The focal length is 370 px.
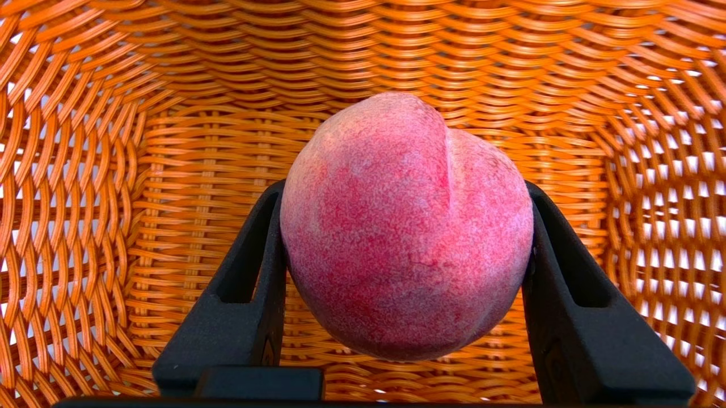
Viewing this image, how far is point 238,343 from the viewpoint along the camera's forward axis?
0.07m

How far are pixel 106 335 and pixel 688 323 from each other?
0.24m

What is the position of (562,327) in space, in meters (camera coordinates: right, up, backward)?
(0.042, -0.026, -0.077)

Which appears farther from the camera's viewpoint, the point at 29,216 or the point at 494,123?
the point at 494,123

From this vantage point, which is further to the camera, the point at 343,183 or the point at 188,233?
the point at 188,233

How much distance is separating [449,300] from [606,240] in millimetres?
136

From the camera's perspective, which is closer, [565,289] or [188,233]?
[565,289]

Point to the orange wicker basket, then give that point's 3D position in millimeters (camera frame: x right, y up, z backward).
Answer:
(85,169), at (-117, 15, -153)

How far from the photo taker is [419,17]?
0.12 meters

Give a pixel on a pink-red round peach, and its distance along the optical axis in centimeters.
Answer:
(405, 226), 7.8 centimeters

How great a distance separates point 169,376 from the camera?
64mm

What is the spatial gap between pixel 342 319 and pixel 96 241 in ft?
0.44

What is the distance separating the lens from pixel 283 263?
0.323 ft

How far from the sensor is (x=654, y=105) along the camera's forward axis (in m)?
0.15

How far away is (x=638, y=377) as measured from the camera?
0.06 meters

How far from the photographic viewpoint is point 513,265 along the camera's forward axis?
0.09m

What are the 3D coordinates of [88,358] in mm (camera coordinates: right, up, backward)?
(-113, -62, -149)

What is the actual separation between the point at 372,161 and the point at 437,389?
130 millimetres

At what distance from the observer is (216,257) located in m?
0.17
